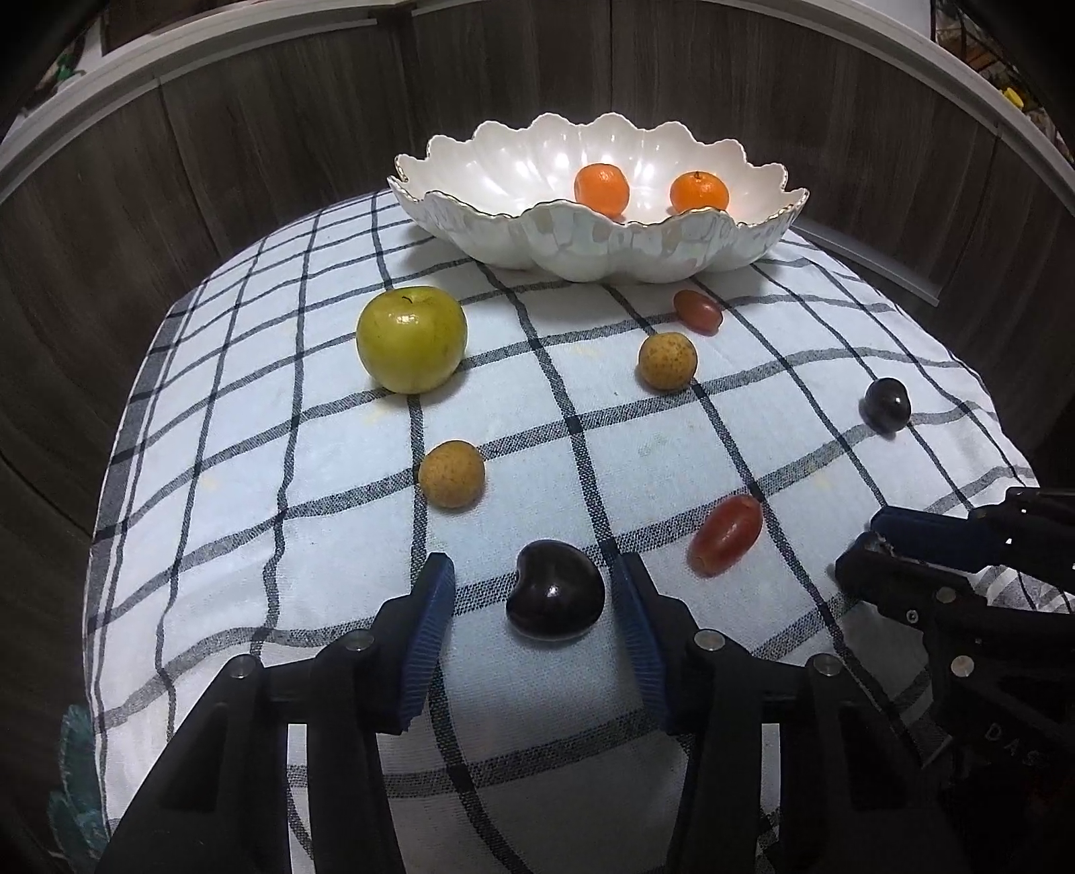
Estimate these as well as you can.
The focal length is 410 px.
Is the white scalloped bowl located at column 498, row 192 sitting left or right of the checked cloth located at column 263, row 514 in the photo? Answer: right
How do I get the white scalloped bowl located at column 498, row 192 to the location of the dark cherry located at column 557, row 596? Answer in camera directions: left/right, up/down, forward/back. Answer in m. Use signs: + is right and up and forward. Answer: 0.035, -0.259, -0.193
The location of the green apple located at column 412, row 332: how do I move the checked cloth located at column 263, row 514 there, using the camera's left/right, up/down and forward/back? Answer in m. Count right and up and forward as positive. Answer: 0.064, 0.071, 0.006
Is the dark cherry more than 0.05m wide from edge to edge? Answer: No
